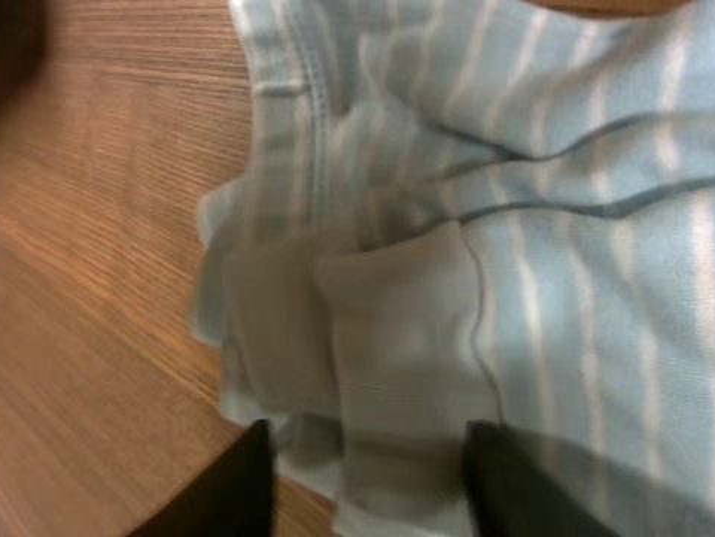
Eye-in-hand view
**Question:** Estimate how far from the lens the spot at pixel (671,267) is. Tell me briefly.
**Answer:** About 6.7 cm.

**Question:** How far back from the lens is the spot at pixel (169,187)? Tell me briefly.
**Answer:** Approximately 18.4 cm.

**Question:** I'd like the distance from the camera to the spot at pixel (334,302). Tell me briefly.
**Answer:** Depth: 10.1 cm.

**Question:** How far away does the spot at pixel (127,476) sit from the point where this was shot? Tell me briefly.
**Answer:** Estimated at 20.4 cm.

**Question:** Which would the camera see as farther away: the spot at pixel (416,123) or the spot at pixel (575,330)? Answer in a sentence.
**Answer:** That would be the spot at pixel (416,123).

